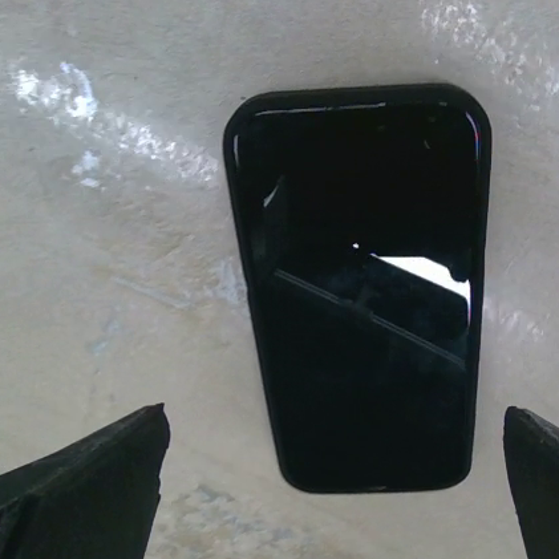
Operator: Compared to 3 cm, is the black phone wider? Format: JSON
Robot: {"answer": true}
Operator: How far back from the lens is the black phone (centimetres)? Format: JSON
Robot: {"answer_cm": 16.2}
